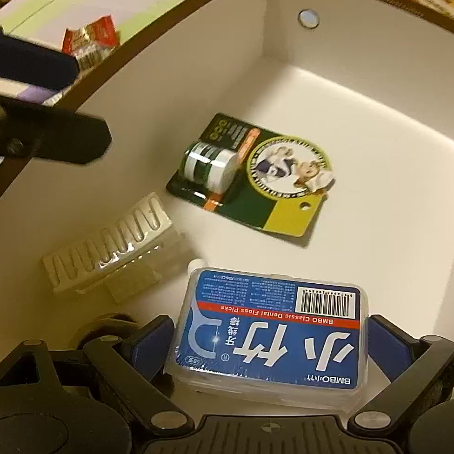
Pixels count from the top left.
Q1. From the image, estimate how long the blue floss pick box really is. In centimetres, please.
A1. About 7.5 cm.

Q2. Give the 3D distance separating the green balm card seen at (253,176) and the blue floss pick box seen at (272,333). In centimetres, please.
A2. About 15.6 cm.

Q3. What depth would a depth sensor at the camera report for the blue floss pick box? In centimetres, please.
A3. About 12.9 cm.

